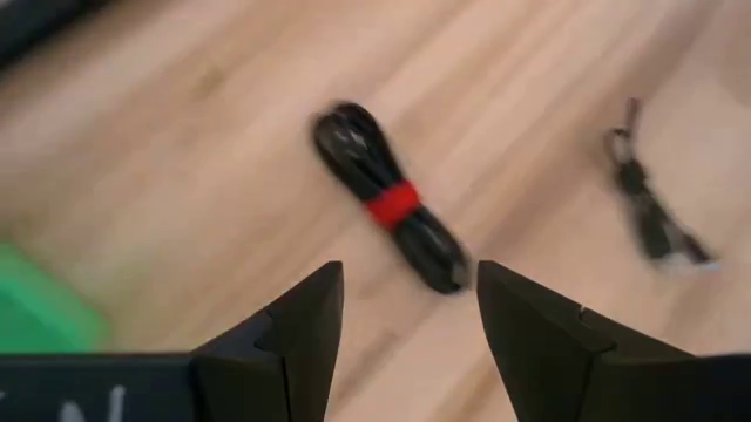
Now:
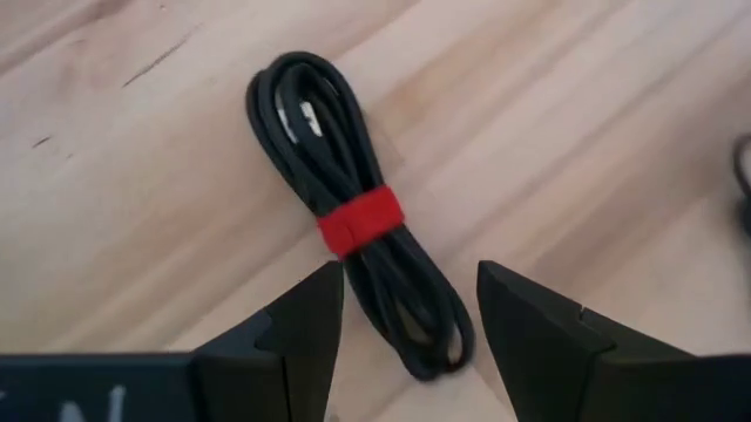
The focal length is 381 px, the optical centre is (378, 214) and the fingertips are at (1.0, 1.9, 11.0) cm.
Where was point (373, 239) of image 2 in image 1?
[403, 214]
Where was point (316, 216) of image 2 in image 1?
[367, 202]
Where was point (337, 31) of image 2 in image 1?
[362, 83]
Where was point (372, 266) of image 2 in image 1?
[404, 232]
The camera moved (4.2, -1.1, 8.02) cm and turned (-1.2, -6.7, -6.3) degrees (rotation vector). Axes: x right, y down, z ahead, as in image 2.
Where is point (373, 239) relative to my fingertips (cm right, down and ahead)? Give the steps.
Same point in image 1: (403, 214)
Lens distortion: small
With the camera's turn undone = (403, 214) rotated by (1.2, 6.7, 6.3) degrees = (449, 211)
Parallax in x = 449 - 373 = 76 px
Pixels from centre = 449 - 378 = 71 px
Depth = (focal length * move right - pixels from centre * move ahead) / parallax = (381 * 4.2 - 71 * 8.02) / 76 = (1600.2 - 569.42) / 76 = 1030.78 / 76 = 13.6 cm
Right of the camera = (x - centre x) * depth / focal length = (373 - 378) * 13.6 / 381 = -0.2 cm
Down from the camera = (y - centre y) * depth / focal length = (239 - 214) * 13.6 / 381 = 0.9 cm
From the fingertips = (right, down, depth) - fingertips = (-0.2, 0.9, 13.6) - (1.0, 1.9, 11.0) = (-1.2, -1.0, 2.6) cm
If I closed now, would that point be between the fingertips? no
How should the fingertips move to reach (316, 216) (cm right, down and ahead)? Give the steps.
Same point in image 1: (367, 202)
Lens distortion: small
With the camera's turn undone = (367, 202) rotated by (1.2, 6.7, 6.3) degrees = (413, 195)
Parallax in x = 413 - 316 = 97 px
Pixels from centre = 413 - 378 = 35 px
Depth = (focal length * move right - pixels from centre * move ahead) / parallax = (381 * 4.2 - 35 * 8.02) / 97 = (1600.2 - 280.7) / 97 = 1319.5 / 97 = 13.6 cm
Right of the camera = (x - centre x) * depth / focal length = (316 - 378) * 13.6 / 381 = -2.2 cm
Down from the camera = (y - centre y) * depth / focal length = (216 - 214) * 13.6 / 381 = 0.1 cm
From the fingertips = (right, down, depth) - fingertips = (-2.2, 0.1, 13.6) - (1.0, 1.9, 11.0) = (-3.2, -1.8, 2.6) cm
If I closed now, would that point be between the fingertips? no
